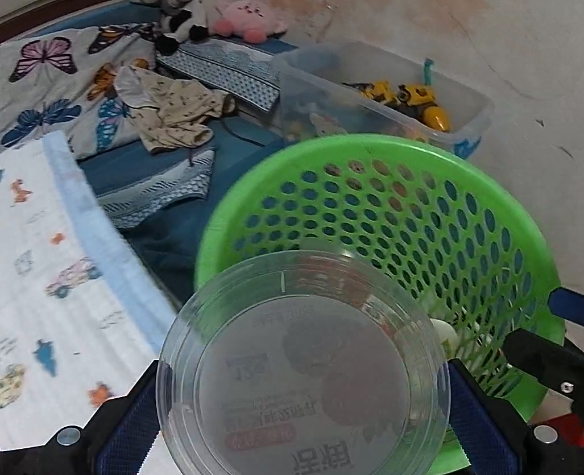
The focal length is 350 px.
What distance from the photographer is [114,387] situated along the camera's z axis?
7.26 inches

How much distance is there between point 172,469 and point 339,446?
0.12 meters

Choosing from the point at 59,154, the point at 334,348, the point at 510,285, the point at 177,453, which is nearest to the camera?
the point at 177,453

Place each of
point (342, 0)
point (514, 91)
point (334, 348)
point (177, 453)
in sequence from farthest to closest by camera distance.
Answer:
point (342, 0), point (514, 91), point (334, 348), point (177, 453)

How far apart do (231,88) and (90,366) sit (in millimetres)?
879

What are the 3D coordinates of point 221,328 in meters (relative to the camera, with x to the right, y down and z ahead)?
(-0.026, 0.033, 0.123)

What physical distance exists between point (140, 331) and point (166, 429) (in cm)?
12.9

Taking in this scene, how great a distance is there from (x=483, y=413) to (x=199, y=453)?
8.8 centimetres

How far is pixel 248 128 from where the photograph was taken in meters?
0.94

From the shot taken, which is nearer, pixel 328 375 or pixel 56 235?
pixel 328 375

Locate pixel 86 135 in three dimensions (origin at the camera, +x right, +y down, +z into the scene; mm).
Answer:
(-562, -290, 817)

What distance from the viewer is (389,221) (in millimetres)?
359

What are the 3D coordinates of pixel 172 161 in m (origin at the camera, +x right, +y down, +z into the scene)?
(-0.295, -0.190, 0.820)

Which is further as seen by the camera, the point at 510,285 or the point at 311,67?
the point at 311,67

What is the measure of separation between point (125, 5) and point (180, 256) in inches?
38.91

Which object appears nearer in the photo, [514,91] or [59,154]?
[59,154]

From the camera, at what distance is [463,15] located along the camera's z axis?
0.61 meters

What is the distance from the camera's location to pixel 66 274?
237 mm

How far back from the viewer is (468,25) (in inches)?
24.17

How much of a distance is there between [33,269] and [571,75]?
0.93 meters

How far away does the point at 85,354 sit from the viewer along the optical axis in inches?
7.71

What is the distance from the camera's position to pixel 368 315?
125 mm

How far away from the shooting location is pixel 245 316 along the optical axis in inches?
4.93
